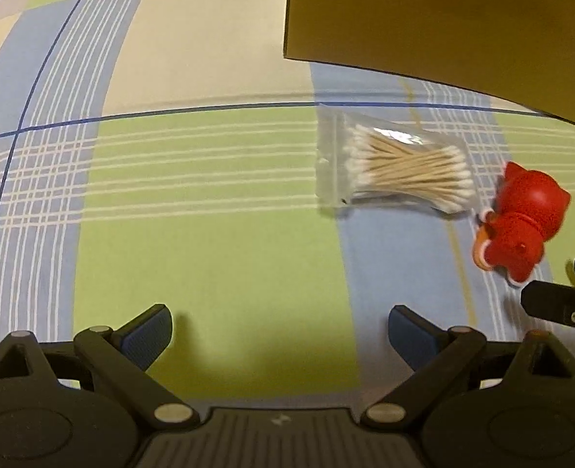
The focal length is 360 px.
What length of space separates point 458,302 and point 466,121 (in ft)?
0.433

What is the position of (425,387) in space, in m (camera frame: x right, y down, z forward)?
(0.030, 0.033, 0.070)

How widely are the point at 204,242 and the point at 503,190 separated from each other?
0.576 feet

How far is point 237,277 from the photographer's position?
0.593ft

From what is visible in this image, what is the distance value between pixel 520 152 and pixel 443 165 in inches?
3.87

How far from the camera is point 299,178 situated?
203 mm

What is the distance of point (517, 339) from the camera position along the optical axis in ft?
0.580

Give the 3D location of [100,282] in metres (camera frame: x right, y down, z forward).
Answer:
(-0.099, 0.026, 0.173)

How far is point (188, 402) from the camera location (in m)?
0.156

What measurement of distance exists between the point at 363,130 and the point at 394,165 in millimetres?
28

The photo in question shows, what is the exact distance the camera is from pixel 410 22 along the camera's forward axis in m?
0.191

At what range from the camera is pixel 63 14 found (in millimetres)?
246

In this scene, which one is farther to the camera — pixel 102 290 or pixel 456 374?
pixel 102 290

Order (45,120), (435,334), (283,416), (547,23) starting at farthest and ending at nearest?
(45,120) > (547,23) > (435,334) > (283,416)

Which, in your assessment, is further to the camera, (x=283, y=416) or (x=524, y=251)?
(x=524, y=251)

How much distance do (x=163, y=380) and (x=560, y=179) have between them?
30.1cm

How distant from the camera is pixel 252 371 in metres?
0.164

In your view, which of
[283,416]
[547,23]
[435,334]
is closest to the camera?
[283,416]

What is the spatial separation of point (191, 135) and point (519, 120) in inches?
9.78

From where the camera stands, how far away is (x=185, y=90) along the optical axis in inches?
8.69

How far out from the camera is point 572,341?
177 mm

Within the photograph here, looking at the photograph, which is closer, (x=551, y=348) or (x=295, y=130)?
(x=551, y=348)

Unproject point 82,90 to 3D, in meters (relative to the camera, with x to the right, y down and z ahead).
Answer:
(-0.148, -0.102, 0.216)
